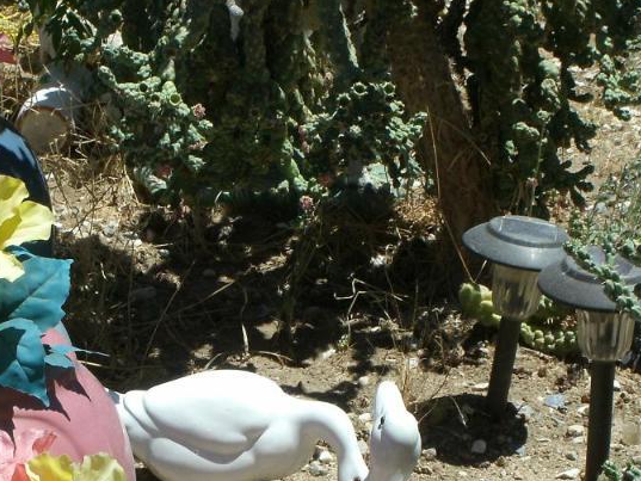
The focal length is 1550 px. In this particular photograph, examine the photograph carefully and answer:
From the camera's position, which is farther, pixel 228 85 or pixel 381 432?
pixel 228 85

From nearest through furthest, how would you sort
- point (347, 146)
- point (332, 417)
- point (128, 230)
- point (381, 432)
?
point (381, 432) → point (332, 417) → point (347, 146) → point (128, 230)

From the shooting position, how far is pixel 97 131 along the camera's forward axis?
18.2ft

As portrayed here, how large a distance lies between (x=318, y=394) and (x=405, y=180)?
0.95 m

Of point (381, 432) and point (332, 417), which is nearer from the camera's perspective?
point (381, 432)

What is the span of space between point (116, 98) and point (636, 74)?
163 cm

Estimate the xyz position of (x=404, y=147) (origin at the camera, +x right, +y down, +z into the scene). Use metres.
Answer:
(0.23, -0.25, 4.29)

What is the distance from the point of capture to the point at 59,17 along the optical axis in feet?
16.0

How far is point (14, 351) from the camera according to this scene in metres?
2.52

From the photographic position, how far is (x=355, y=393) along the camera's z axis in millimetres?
4385

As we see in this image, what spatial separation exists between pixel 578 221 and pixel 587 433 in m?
1.27

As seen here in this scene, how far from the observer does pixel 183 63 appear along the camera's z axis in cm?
432

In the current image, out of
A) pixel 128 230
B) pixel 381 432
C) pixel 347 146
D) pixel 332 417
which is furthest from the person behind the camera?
pixel 128 230

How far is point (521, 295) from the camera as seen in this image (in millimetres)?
3950

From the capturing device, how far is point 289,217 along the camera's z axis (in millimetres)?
5199

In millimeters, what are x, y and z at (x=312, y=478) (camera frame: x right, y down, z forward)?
(-21, 623, 4054)

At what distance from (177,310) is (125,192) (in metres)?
0.83

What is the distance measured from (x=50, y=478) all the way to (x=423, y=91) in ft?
9.40

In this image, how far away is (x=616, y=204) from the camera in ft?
17.5

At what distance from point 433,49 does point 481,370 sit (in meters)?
1.02

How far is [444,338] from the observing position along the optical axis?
468cm

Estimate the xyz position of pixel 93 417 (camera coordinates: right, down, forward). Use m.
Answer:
(-0.40, 0.31, 2.71)

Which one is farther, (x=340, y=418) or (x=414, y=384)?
(x=414, y=384)
